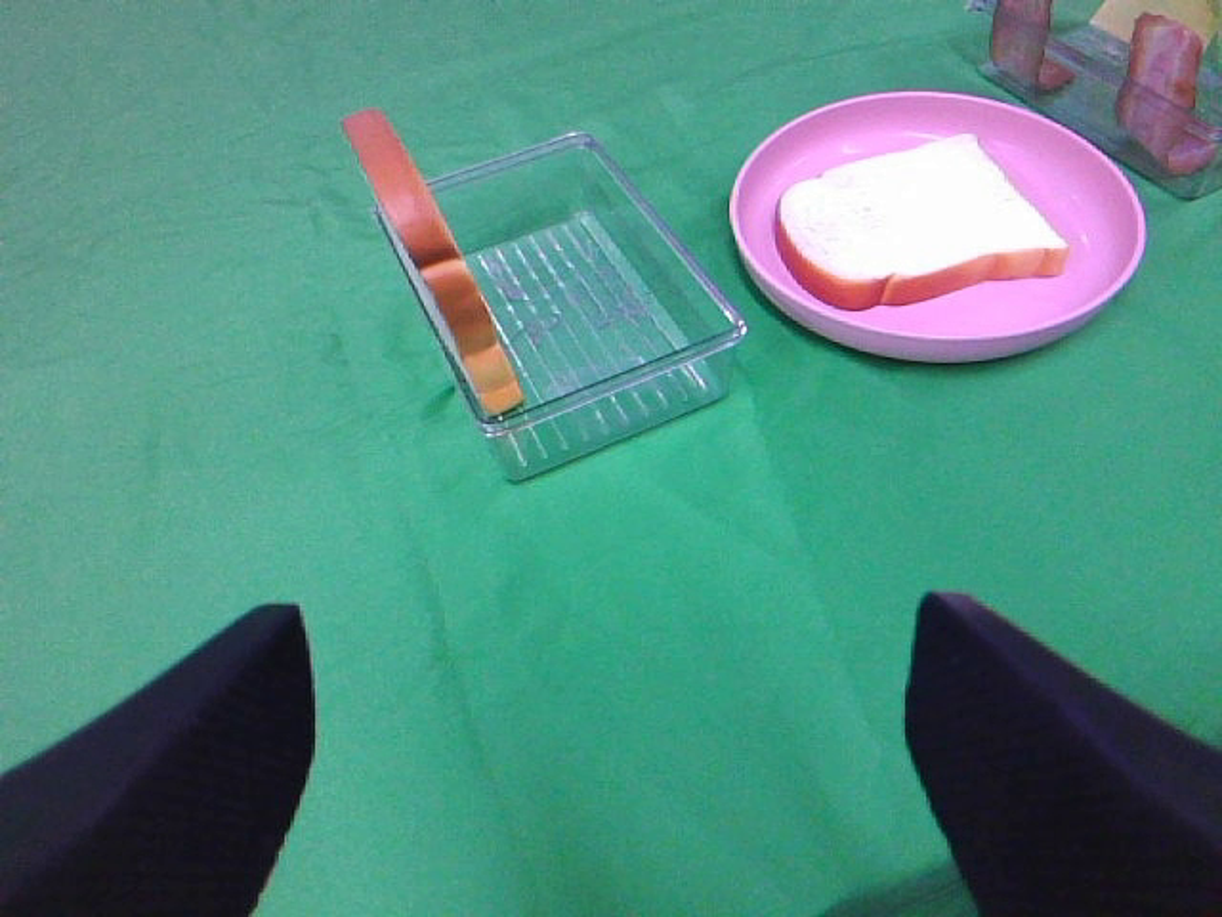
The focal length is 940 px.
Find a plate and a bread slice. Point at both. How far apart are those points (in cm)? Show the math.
Plate: at (990, 319), depth ≈ 48.5 cm
Bread slice: at (927, 220), depth ≈ 50.7 cm
Difference across the image ≈ 6.1 cm
Depth difference = 50.7 - 48.5 = 2.2 cm
Distance = sqrt(difference across the image^2 + depth difference^2) = sqrt(6.1^2 + 2.2^2) = 6.5 cm
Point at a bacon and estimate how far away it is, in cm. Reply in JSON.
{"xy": [1156, 100], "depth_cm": 52.5}
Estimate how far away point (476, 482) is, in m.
0.448
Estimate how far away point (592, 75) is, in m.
0.677
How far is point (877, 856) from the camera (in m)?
0.329
